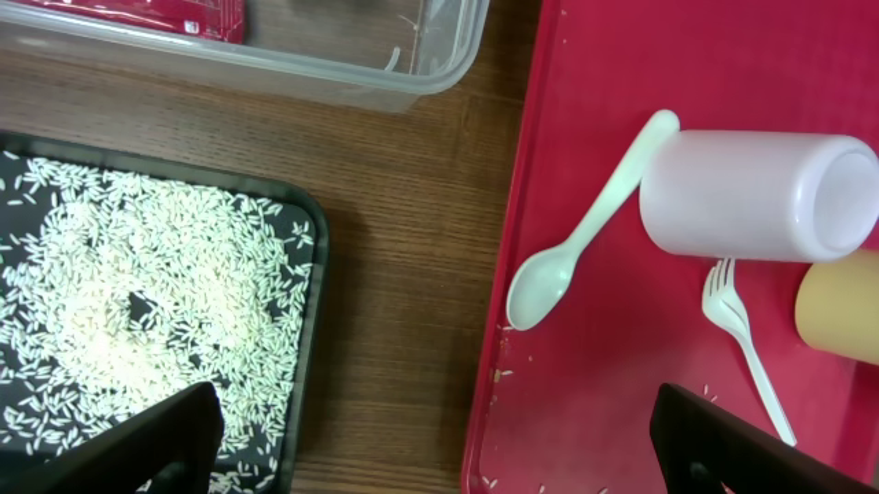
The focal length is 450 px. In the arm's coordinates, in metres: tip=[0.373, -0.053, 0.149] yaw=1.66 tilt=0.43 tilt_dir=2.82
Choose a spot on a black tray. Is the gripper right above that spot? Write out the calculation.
Black tray: at (22, 144)
Going straight down, the gripper lands at: (388, 288)
Offset right in the picture: about -0.174 m
Offset up in the picture: about 0.073 m
Picture right, in the arm's axes = (cos(yaw), sin(yaw)) = (cos(1.66), sin(1.66)) = (-0.089, 0.996)
Picture up, in the arm's axes = (-sin(yaw), cos(yaw)) = (-0.996, -0.089)
Move = offset right * picture right + offset up * picture up = -0.174 * (-0.089, 0.996) + 0.073 * (-0.996, -0.089) = (-0.057, -0.180) m
Goal = tip + move = (0.373, -0.053) + (-0.057, -0.180) = (0.316, -0.233) m
Length of the move = sqrt((-0.057)^2 + (-0.180)^2) = 0.189 m
Lined up (within 0.02 m)? 0.189 >= 0.02, so no
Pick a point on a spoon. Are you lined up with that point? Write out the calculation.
Spoon: at (541, 280)
Going straight down, the gripper lands at: (388, 288)
Offset right in the picture: about 0.089 m
Offset up in the picture: about 0.004 m
Picture right, in the arm's axes = (cos(yaw), sin(yaw)) = (cos(1.66), sin(1.66)) = (-0.089, 0.996)
Picture up, in the arm's axes = (-sin(yaw), cos(yaw)) = (-0.996, -0.089)
Move = offset right * picture right + offset up * picture up = 0.089 * (-0.089, 0.996) + 0.004 * (-0.996, -0.089) = (-0.012, 0.088) m
Goal = tip + move = (0.373, -0.053) + (-0.012, 0.088) = (0.361, 0.035) m
Length of the move = sqrt((-0.012)^2 + 0.088^2) = 0.089 m
Lined up (within 0.02 m)? 0.089 >= 0.02, so no
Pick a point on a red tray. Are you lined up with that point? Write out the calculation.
Red tray: at (751, 63)
Going straight down, the gripper lands at: (388, 288)
Offset right in the picture: about 0.228 m
Offset up in the picture: about 0.140 m
Picture right, in the arm's axes = (cos(yaw), sin(yaw)) = (cos(1.66), sin(1.66)) = (-0.089, 0.996)
Picture up, in the arm's axes = (-sin(yaw), cos(yaw)) = (-0.996, -0.089)
Move = offset right * picture right + offset up * picture up = 0.228 * (-0.089, 0.996) + 0.140 * (-0.996, -0.089) = (-0.160, 0.215) m
Goal = tip + move = (0.373, -0.053) + (-0.160, 0.215) = (0.213, 0.162) m
Length of the move = sqrt((-0.160)^2 + 0.215^2) = 0.268 m
Lined up (within 0.02 m)? 0.268 >= 0.02, so no
